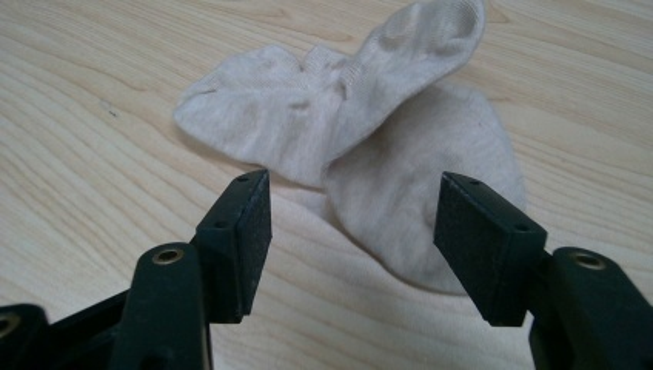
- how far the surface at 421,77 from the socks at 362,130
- about 31 millimetres
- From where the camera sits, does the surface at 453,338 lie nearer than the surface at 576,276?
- nope
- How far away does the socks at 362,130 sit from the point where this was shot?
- about 141 millimetres
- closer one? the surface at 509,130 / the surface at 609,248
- the surface at 609,248
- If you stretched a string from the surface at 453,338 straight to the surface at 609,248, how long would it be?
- about 81 millimetres
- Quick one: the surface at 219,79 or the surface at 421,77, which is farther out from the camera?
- the surface at 219,79
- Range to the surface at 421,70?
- about 133 millimetres
